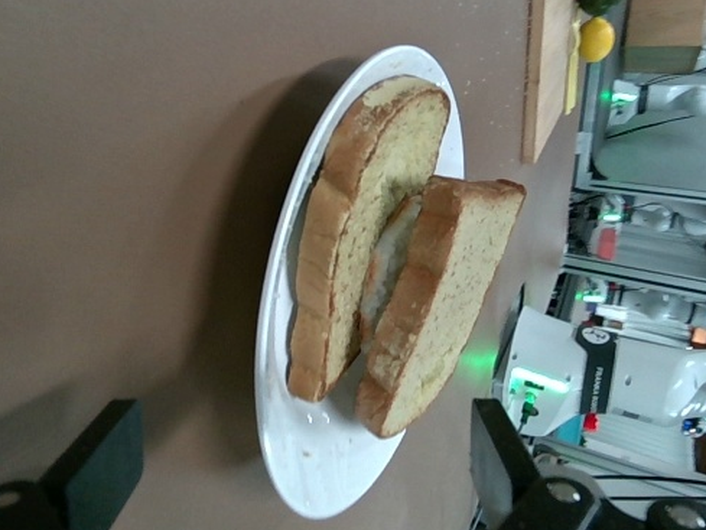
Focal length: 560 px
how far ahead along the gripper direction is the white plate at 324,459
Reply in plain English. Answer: To be level with the white plate at 324,459, the gripper must still advance 3.7in.
